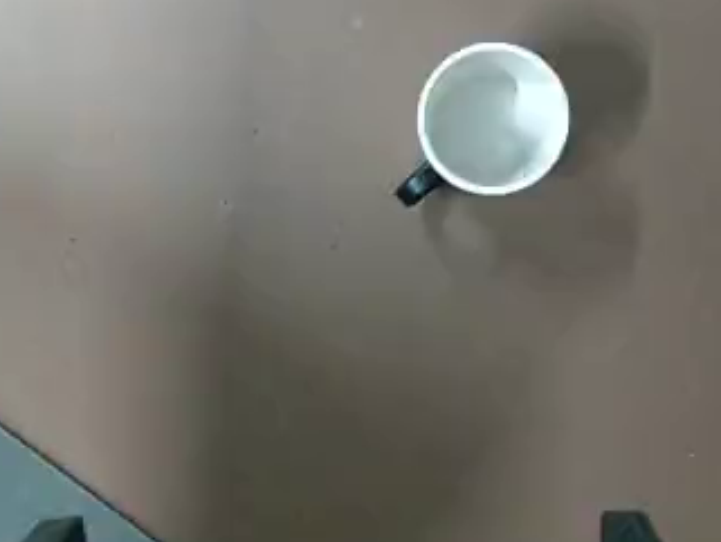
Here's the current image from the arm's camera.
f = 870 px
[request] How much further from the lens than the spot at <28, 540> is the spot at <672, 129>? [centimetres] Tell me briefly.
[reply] The spot at <672, 129> sits deeper in the scene than the spot at <28, 540>, by 47.1 centimeters.
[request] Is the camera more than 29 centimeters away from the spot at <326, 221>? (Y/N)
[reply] Y
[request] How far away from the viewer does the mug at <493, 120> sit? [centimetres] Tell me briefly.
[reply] The mug at <493, 120> appears at a camera distance of 61.1 centimeters.
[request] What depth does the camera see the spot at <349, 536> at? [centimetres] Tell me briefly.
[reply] From the viewpoint of this photo, the spot at <349, 536> is 65.1 centimeters away.
